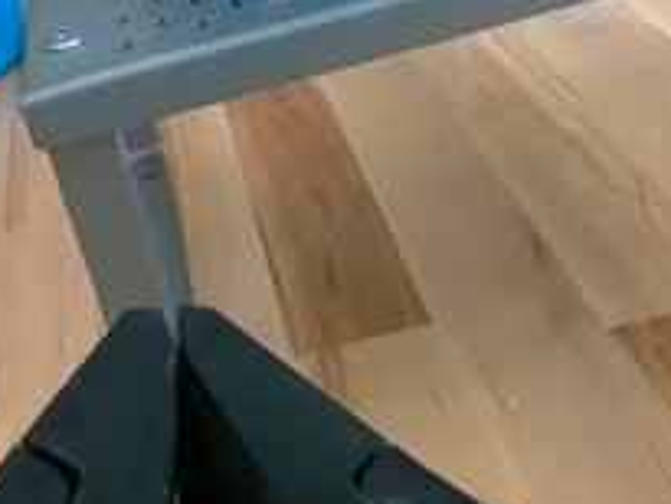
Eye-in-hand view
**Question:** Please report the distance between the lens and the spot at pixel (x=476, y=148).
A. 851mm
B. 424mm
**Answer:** B

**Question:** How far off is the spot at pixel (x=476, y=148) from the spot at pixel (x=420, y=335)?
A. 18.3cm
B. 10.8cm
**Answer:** B

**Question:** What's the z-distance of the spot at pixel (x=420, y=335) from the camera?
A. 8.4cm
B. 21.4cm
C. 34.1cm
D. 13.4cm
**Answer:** C

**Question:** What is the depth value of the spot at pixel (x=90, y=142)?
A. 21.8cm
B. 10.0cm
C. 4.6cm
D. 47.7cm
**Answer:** A

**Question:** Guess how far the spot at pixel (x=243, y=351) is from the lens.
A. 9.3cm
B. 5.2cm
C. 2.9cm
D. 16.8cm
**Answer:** A

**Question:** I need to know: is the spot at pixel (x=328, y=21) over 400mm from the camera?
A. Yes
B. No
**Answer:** B

